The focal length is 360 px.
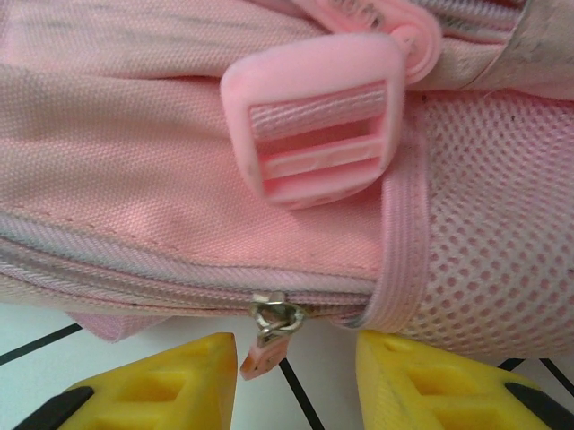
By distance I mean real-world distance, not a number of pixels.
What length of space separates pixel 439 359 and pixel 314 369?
3.16 inches

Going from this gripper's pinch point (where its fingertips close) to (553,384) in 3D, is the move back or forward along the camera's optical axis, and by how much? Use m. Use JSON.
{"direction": "forward", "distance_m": 0.053}

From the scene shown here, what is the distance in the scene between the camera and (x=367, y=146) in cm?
7.0

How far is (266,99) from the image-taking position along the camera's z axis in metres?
0.061

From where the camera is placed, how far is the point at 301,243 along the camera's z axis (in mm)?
80

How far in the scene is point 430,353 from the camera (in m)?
0.074

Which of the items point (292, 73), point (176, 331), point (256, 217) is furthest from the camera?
point (176, 331)

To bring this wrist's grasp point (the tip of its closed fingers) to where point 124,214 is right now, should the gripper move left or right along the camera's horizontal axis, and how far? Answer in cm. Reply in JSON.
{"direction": "left", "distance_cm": 3.6}

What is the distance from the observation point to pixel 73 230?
0.072 m

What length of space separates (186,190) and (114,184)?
0.049 feet

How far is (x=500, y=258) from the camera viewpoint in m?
0.076

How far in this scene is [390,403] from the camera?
2.50 inches

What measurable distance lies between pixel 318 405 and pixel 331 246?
0.085 meters

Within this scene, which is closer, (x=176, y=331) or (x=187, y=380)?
(x=187, y=380)

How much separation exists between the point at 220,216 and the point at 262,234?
1.0 cm

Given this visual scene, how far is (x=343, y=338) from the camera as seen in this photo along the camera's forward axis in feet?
0.493

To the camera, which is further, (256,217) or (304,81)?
(256,217)

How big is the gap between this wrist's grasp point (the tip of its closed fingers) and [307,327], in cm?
6.0

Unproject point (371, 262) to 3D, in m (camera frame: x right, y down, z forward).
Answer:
(0.019, 0.010, 0.079)

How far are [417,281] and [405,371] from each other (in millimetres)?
19

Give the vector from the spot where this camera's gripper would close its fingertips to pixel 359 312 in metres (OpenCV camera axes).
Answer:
(0.015, -0.012, -0.010)

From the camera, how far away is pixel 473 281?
0.248 feet

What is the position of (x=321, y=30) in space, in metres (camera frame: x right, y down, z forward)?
(0.007, -0.039, 0.074)

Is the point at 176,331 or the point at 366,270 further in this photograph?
the point at 176,331

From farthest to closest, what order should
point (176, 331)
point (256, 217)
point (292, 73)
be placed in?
point (176, 331), point (256, 217), point (292, 73)

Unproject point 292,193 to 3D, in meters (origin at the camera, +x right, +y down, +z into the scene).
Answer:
(0.001, -0.005, 0.073)

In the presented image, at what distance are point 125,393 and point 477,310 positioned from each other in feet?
0.242
